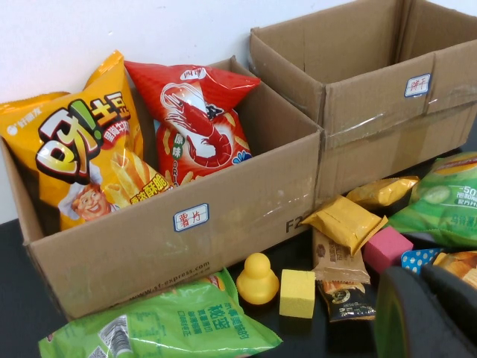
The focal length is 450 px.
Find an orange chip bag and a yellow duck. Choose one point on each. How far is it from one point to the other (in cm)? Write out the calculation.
Orange chip bag: at (80, 139), depth ≈ 49.0 cm
Yellow duck: at (257, 283), depth ≈ 50.5 cm
Gap in the image plane ≈ 25.0 cm
Depth gap = 50.5 - 49.0 = 1.5 cm
Distance = √(gap in the image plane² + depth gap²) = √(25.0² + 1.5²) = 25.0 cm
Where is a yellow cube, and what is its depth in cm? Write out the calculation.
Pixel: (297, 291)
Edges: (295, 316), (299, 271)
Apparent size = √((299 - 295)² + (316 - 271)²) = 45 px
Real size ≈ 4.8 cm
Distance from the camera = focal length × real size / apparent size = 450 × 4.8 / 45 = 48.0 cm
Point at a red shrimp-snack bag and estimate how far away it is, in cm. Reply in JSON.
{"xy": [191, 100], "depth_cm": 53.3}
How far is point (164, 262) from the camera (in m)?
0.464
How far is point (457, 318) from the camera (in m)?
0.091
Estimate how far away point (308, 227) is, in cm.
59.2
